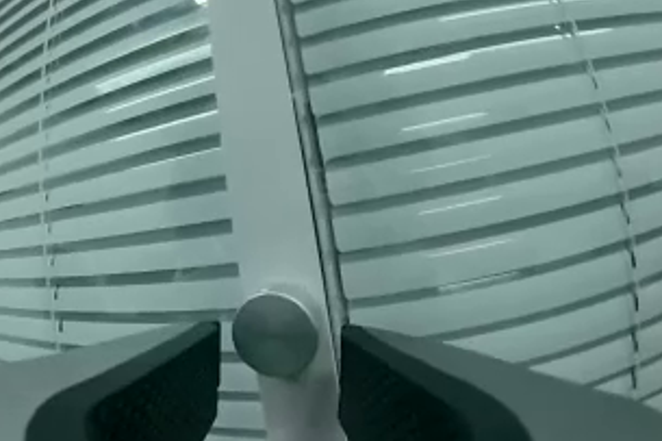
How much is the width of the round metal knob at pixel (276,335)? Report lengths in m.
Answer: 0.030 m
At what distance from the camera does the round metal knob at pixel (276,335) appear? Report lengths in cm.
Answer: 10.5 cm
